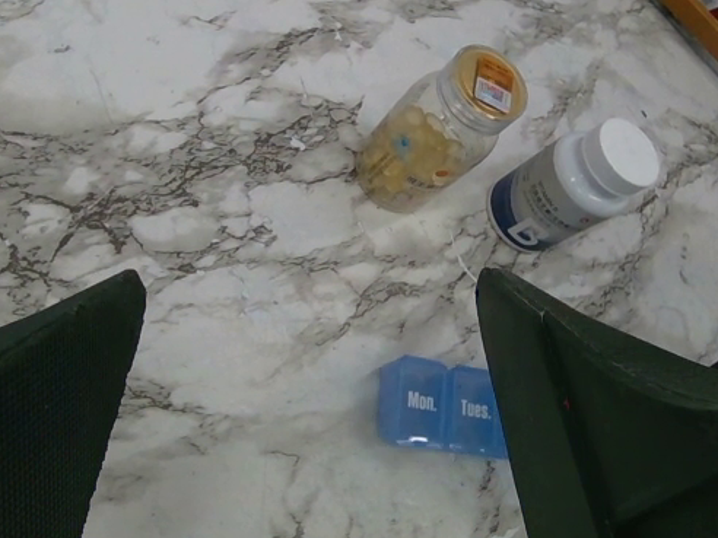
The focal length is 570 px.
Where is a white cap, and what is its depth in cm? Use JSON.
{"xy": [623, 156], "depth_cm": 27.8}
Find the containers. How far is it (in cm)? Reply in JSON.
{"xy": [438, 406], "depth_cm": 26.0}
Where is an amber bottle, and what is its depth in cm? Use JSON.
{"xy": [438, 126], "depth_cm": 25.7}
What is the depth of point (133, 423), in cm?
23.2
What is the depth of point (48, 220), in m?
0.25
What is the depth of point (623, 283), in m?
0.37
